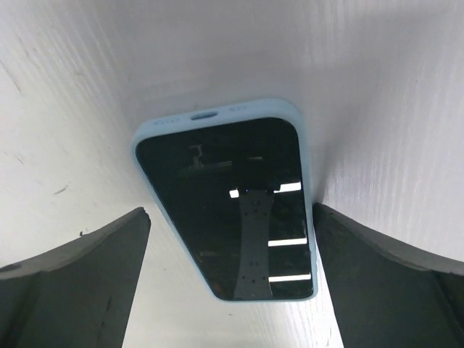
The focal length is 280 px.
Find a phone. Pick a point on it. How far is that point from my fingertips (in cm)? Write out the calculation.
Where the fingertips would meet: at (230, 211), depth ≈ 14.9 cm
Phone: at (225, 170), depth ≈ 12.6 cm
Forward = object depth - fingertip depth = 12.6 - 14.9 = -2.3 cm
Right of the fingertips ≈ -0.2 cm
Down from the fingertips ≈ -2.1 cm
Total distance = sqrt(forward^2 + right^2 + down^2) = sqrt((-2.3)^2 + (-0.2)^2 + (-2.1)^2) = 3.1 cm
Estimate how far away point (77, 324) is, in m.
0.082
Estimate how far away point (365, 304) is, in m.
0.091
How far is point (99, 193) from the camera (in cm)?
16.2
